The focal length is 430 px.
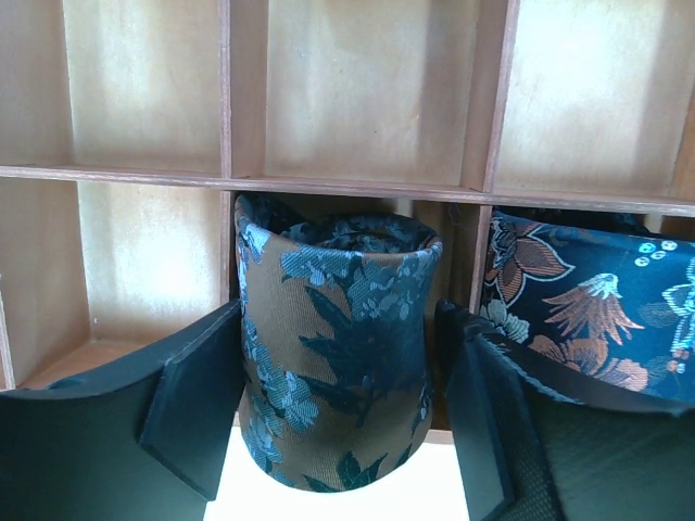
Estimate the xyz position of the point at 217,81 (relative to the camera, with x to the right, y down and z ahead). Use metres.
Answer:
(-0.053, -0.072, 0.171)

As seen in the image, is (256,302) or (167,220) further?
(167,220)

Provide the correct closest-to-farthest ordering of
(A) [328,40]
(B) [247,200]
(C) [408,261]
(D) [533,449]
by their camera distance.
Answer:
(D) [533,449]
(C) [408,261]
(B) [247,200]
(A) [328,40]

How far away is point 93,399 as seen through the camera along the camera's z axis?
0.061m

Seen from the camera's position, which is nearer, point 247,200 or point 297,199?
point 247,200

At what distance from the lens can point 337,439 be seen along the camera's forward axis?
0.113 meters

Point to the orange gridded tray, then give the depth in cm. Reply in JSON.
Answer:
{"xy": [357, 186], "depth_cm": 13.9}

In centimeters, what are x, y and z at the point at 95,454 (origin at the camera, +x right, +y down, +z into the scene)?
(-3.6, 2.8, 6.0)

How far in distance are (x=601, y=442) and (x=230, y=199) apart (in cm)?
11.9

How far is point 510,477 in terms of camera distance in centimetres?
8.6

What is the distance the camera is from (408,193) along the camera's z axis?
0.444 feet

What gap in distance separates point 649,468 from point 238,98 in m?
0.140

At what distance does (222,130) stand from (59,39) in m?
0.095

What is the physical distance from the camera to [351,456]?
11.4 centimetres

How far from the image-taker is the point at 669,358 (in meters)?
0.104

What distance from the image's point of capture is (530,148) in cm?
17.0

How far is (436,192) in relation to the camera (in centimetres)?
13.4

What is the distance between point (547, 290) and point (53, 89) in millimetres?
196

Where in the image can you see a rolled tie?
[337,358]
